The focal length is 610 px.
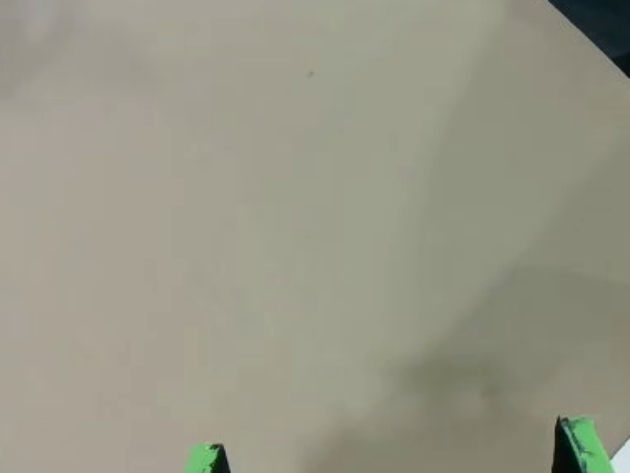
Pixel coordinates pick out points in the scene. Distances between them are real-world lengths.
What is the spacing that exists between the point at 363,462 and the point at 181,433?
0.129 m

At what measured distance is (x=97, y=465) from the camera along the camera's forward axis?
1.368 feet

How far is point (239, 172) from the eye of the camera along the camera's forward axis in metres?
0.423

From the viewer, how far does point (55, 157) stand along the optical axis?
456mm

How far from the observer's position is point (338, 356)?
393 millimetres

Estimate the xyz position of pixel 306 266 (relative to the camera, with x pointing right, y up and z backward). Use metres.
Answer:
(-0.006, -0.020, -0.405)

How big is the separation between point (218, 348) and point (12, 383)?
0.184 meters

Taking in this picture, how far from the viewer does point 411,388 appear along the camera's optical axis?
1.251 ft

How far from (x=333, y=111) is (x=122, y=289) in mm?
197

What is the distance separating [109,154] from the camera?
0.446 meters

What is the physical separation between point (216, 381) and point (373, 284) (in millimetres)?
127

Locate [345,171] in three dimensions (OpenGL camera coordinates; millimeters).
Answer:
(20, 44, -408)

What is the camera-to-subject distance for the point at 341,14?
1.387 ft

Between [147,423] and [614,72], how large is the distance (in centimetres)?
41.2

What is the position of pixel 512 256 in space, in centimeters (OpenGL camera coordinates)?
(12.7, -1.3, -37.9)

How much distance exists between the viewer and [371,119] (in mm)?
409

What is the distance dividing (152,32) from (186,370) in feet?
0.844

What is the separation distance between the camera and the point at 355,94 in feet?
1.356
